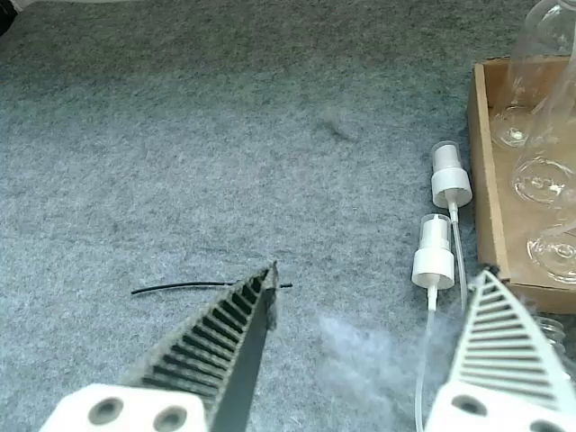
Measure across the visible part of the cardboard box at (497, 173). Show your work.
True span ≈ 14.6 cm
Endpoints: (471, 85), (538, 309)
Apparent span = √((538 − 471)² + (309 − 85)²) = 234 px
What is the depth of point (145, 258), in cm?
28.9
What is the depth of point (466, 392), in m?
0.073
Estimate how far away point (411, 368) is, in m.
0.222
